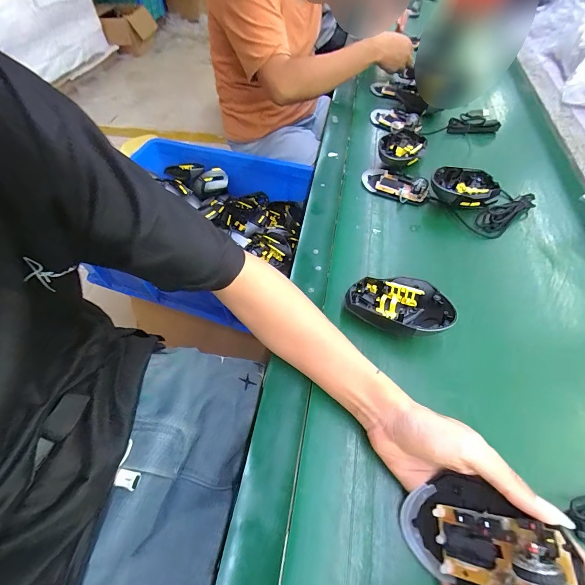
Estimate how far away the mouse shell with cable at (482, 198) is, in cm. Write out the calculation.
Edge pixels: (435, 170), (526, 214)
Real span: about 15.7 cm
Apparent span = sqrt((526 - 435)^2 + (214 - 170)^2) = 101 px
Focal length: about 320 px
Depth = focal length * real span / apparent span = 320 * 15.7 / 101 = 49.7 cm
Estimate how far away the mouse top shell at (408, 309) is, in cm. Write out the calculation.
Edge pixels: (344, 307), (454, 307)
Real span: about 13.0 cm
Apparent span = 454 - 344 = 110 px
Depth = focal length * real span / apparent span = 320 * 13.0 / 110 = 37.8 cm
